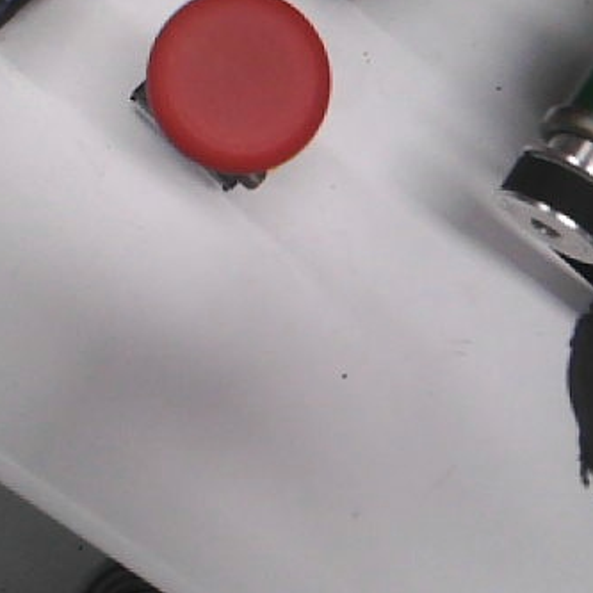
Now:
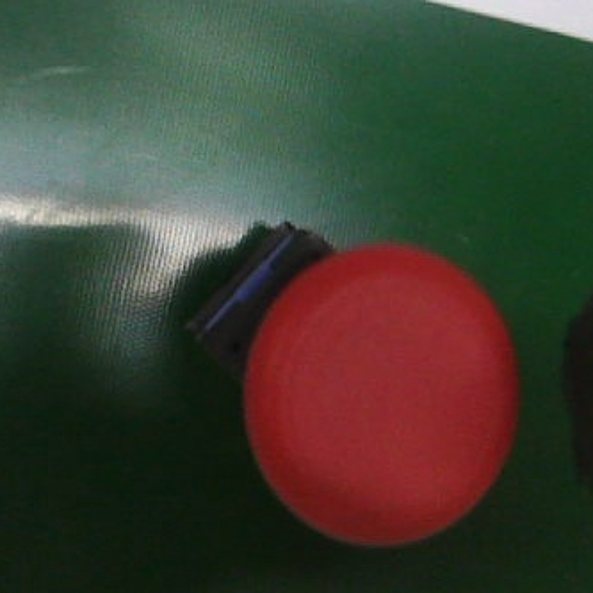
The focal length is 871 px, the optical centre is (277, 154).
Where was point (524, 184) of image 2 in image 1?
out of view
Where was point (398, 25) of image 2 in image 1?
out of view
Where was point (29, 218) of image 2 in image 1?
out of view
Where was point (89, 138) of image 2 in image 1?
out of view
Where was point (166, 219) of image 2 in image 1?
out of view
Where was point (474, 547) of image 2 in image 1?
out of view
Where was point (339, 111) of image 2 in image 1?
out of view
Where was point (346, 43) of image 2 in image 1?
out of view
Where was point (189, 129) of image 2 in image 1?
out of view
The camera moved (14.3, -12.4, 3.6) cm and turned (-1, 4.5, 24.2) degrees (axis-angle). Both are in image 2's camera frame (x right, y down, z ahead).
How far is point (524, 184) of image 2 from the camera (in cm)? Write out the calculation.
Match in image 1: out of view, so can't triangulate
Depth ≈ 20.2 cm
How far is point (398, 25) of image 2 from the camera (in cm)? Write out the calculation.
Match in image 1: out of view, so can't triangulate
Depth ≈ 20.0 cm
